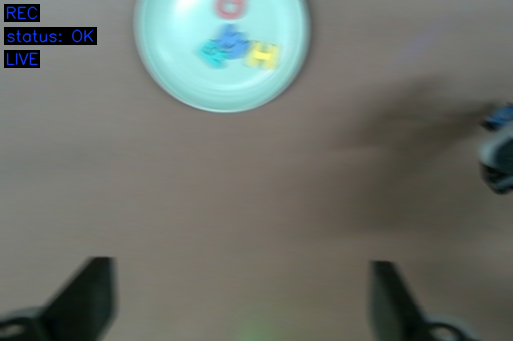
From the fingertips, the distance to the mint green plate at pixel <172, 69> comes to 41.4 centimetres.
